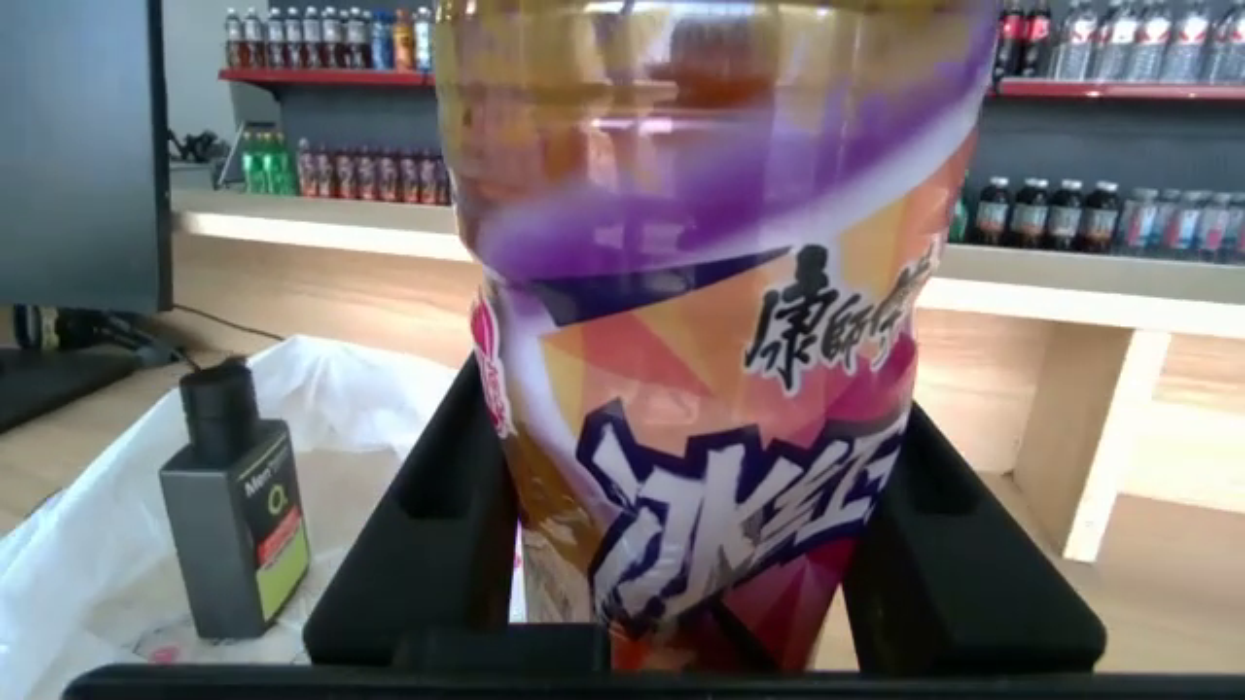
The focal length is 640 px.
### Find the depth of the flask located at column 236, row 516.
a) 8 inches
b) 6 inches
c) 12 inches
c

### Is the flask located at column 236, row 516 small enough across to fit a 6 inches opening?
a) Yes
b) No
a

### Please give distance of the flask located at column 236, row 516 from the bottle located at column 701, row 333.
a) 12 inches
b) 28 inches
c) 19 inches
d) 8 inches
a

